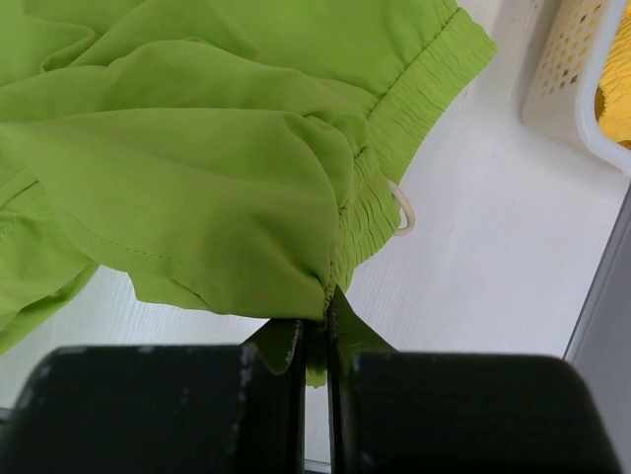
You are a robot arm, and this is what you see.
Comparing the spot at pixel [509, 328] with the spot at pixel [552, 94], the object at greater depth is the spot at pixel [509, 328].
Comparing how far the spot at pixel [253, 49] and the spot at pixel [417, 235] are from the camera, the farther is the spot at pixel [417, 235].
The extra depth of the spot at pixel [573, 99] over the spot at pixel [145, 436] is 24 cm.
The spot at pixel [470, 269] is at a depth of 39 cm.
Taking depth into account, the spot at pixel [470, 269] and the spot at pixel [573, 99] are 18 cm apart.
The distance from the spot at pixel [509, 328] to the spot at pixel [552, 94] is 24 cm.
